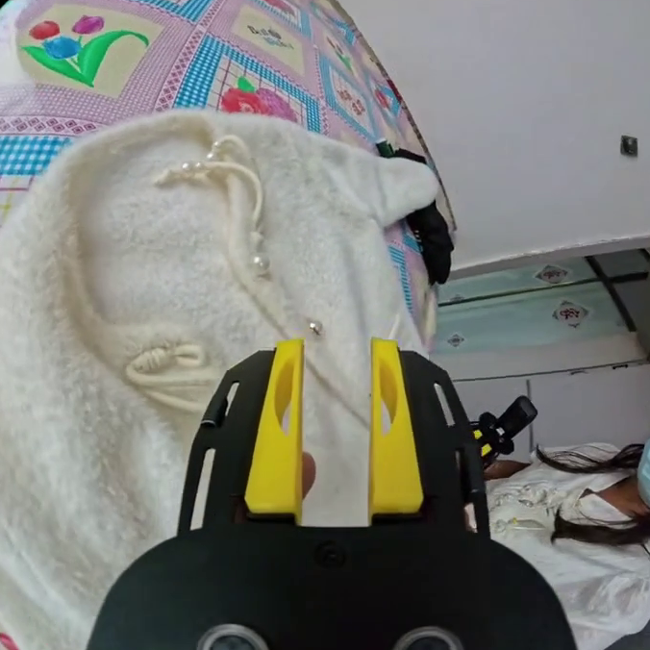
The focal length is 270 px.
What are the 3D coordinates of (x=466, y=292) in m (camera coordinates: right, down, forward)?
(1.485, -0.362, 2.602)

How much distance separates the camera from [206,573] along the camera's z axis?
3.7 cm

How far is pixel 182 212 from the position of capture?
0.551 feet

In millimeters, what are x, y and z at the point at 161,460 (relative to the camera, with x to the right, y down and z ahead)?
(-95, 74, 126)

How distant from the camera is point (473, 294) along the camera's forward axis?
2.526 meters

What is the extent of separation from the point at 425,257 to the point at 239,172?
533 mm

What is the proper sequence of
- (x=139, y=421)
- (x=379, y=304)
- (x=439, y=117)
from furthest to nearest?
(x=439, y=117), (x=379, y=304), (x=139, y=421)

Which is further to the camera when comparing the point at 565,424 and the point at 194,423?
the point at 565,424

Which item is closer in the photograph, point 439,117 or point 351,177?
point 351,177

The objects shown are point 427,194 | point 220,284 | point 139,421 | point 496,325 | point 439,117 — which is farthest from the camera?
point 496,325

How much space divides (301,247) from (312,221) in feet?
0.131

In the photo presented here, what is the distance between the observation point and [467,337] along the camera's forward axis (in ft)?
7.158

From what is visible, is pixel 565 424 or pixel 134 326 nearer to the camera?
pixel 134 326

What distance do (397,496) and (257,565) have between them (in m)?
0.039

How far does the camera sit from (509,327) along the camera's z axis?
77.01 inches

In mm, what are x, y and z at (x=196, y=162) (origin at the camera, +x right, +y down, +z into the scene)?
(-99, -126, 176)

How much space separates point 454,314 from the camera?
253.0 cm

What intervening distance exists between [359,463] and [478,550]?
9.58 inches

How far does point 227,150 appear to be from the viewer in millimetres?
187

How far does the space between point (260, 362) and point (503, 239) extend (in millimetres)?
1228

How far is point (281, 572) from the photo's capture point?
1.53 inches

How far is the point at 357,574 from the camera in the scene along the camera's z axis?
0.125 feet

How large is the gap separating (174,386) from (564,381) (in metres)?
1.985
